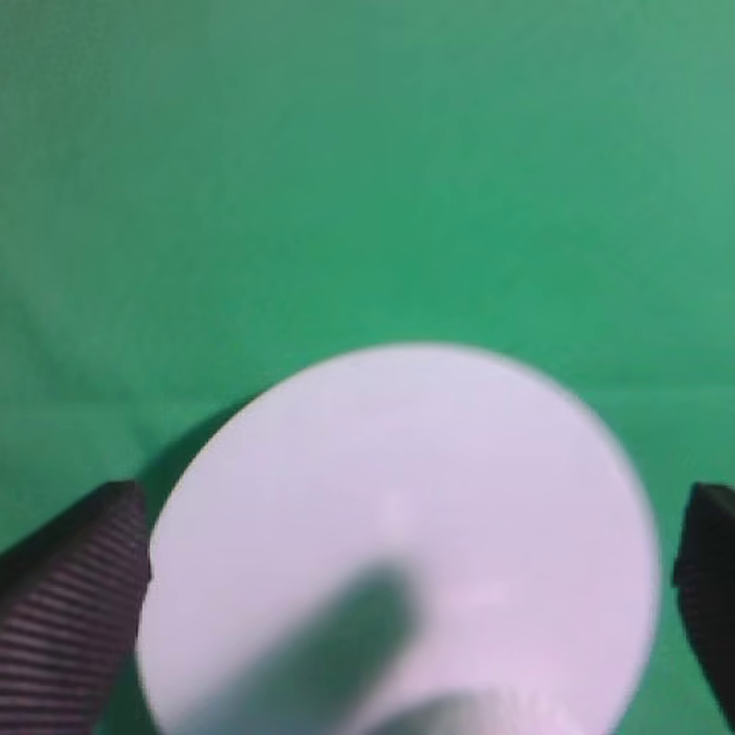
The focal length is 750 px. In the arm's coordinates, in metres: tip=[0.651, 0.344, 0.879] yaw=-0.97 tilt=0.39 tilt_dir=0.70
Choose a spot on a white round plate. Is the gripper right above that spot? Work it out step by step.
White round plate: at (435, 444)
Going straight down, the gripper lands at: (425, 476)
Error right in the picture ~ 0.003 m
Error up in the picture ~ 0.008 m
Picture right, in the arm's axes = (cos(yaw), sin(yaw)) = (cos(-0.97), sin(-0.97)) = (0.565, -0.825)
Picture up, in the arm's axes = (-sin(yaw), cos(yaw)) = (0.825, 0.565)
Move = error right * picture right + error up * picture up = 0.003 * (0.565, -0.825) + 0.008 * (0.825, 0.565) = (0.008, 0.002) m
New position = tip + move = (0.651, 0.344) + (0.008, 0.002) = (0.659, 0.346) m
Distance to move = sqrt(0.008**2 + 0.002**2) = 0.008 m
Lined up (within 0.02 m)? 0.008 < 0.02, so yes
